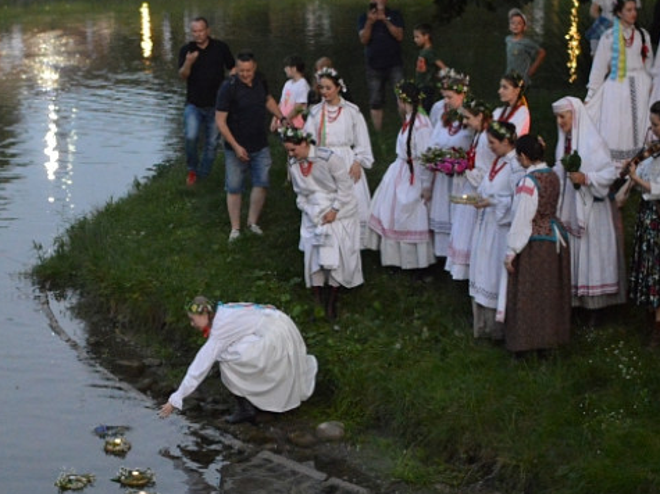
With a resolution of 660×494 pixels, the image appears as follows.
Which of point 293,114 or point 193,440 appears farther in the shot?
point 293,114

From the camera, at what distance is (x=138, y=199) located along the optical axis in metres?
19.6

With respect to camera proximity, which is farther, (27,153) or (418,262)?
(27,153)

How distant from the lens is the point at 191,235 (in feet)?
57.4

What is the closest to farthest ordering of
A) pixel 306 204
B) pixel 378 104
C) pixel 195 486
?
pixel 195 486 < pixel 306 204 < pixel 378 104

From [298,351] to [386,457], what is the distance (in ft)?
4.26

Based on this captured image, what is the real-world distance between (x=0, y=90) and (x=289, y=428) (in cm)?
1930

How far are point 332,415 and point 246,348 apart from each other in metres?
0.94

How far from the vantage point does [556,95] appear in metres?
23.0

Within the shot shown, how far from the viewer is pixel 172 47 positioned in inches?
1534

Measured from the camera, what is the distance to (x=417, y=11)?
49.0m

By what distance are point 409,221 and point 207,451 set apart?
11.2 feet

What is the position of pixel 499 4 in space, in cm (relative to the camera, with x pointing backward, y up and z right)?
(-4541, 657, 458)

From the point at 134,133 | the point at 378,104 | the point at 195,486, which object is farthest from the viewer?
the point at 134,133

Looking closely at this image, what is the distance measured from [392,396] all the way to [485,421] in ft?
3.48

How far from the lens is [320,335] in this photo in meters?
14.3

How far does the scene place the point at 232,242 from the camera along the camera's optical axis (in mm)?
16910

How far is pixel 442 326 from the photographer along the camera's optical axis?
1413cm

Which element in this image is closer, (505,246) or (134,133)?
(505,246)

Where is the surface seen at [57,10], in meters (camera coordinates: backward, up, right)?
(-49.63, 7.15, -8.21)

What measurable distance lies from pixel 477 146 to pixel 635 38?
2418mm

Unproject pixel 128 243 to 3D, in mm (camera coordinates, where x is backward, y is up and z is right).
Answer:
(-17498, 39, -2147)

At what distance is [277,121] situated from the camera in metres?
16.4
